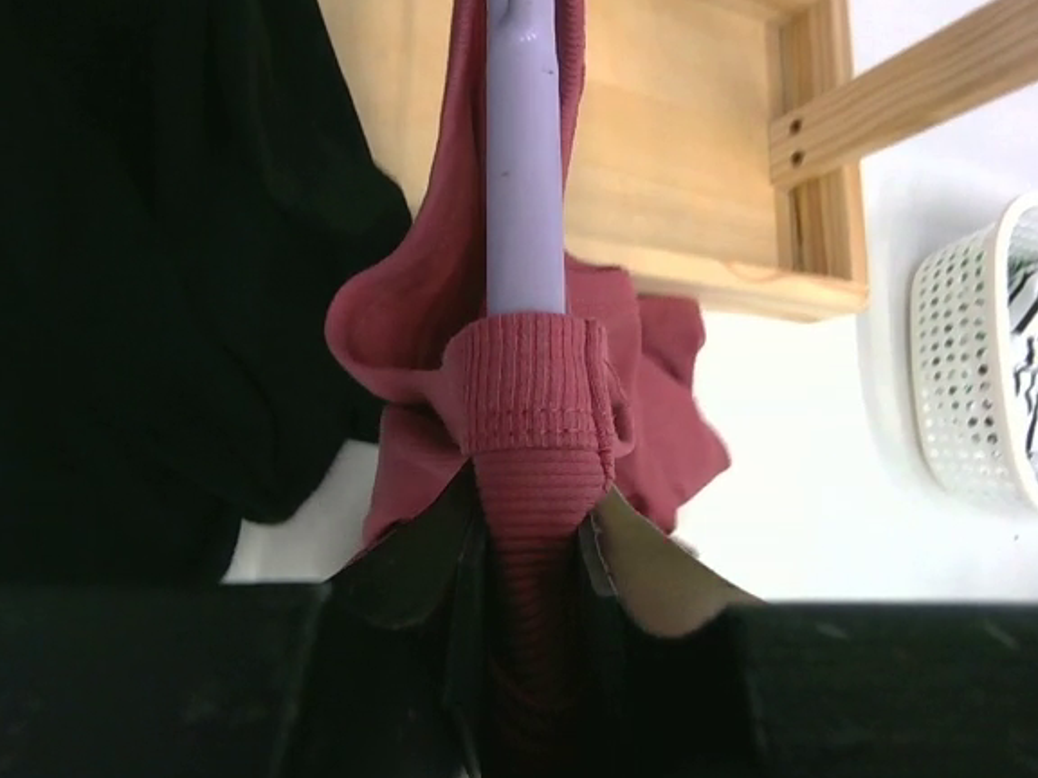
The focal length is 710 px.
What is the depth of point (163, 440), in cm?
27.4
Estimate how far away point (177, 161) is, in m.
0.226
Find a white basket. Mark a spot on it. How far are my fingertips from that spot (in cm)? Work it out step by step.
Where the fingertips would meet: pixel (532, 462), depth: about 14.9 cm
White basket: pixel (970, 415), depth: about 48.0 cm
Forward = object depth - fingertip depth = 48.0 - 14.9 = 33.1 cm
Right of the fingertips: about 30.3 cm
Down from the fingertips: about 1.0 cm
Straight-line distance = sqrt(forward^2 + right^2 + down^2) = sqrt(33.1^2 + 30.3^2 + 1.0^2) = 44.9 cm
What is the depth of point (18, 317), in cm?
21.0
